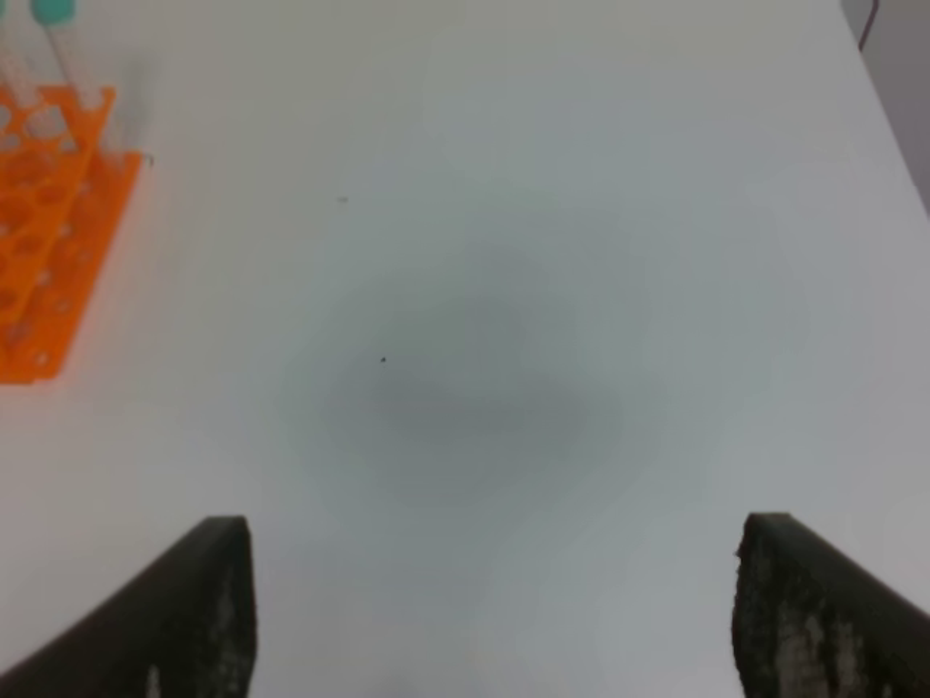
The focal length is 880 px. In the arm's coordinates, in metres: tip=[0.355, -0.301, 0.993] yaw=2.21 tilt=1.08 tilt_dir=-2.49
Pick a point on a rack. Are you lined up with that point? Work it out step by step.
Rack: at (51, 218)
Spot straight below the gripper: below the picture
Error right in the picture ≈ -0.208 m
Error up in the picture ≈ 0.290 m
Picture right, in the arm's axes = (cos(yaw), sin(yaw)) = (cos(2.21), sin(2.21)) = (-0.597, 0.803)
Picture up, in the arm's axes = (-sin(yaw), cos(yaw)) = (-0.803, -0.597)
Move = error right × picture right + error up × picture up = -0.208 × (-0.597, 0.803) + 0.290 × (-0.803, -0.597) = (-0.109, -0.340) m
New position = tip + move = (0.355, -0.301) + (-0.109, -0.340) = (0.246, -0.641) m
Distance to move = √((-0.109)² + (-0.340)²) = 0.357 m
Lined up (within 0.02 m)? 0.357 ≥ 0.02, so no
